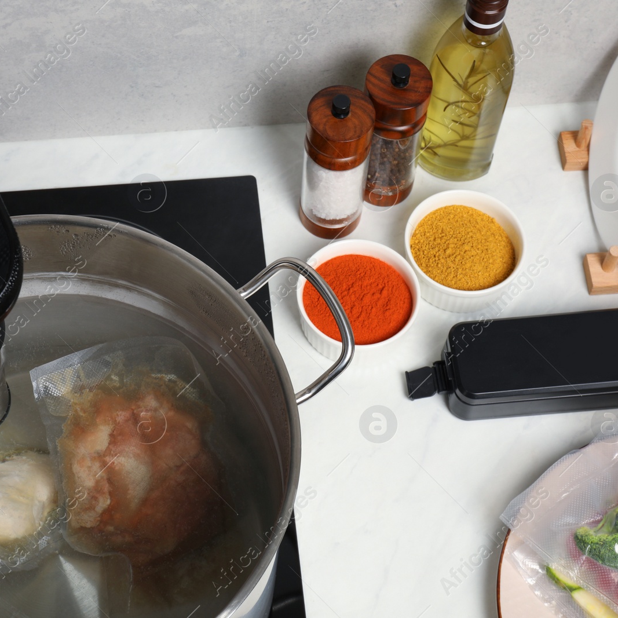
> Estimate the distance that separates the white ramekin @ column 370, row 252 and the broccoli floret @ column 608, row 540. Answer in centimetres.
25.3
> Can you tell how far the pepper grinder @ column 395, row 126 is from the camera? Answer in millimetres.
793
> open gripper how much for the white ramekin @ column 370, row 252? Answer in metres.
0.087
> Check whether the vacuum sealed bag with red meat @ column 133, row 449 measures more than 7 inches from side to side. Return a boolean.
false
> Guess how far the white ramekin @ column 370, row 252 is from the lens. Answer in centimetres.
82.5
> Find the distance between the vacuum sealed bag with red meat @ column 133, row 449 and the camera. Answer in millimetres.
756
